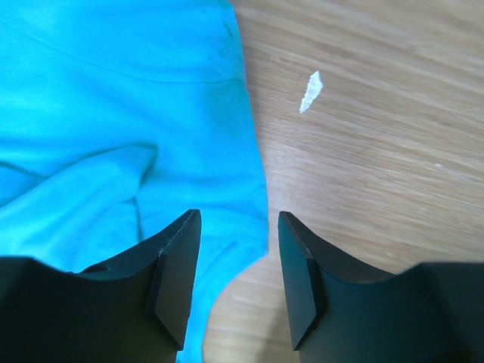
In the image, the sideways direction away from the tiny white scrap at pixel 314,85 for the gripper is left.
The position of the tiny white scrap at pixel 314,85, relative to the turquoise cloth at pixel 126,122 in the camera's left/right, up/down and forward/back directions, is 13.2 cm right, 2.6 cm up and 0.0 cm forward.
